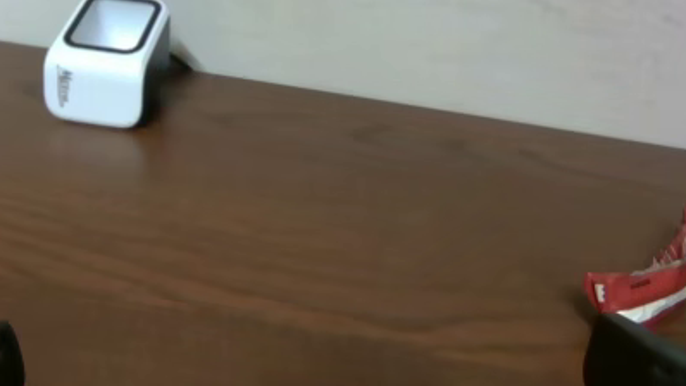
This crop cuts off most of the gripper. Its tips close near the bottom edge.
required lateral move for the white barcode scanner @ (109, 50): left
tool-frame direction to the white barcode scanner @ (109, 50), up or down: down
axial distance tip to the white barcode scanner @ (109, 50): 39.6 cm
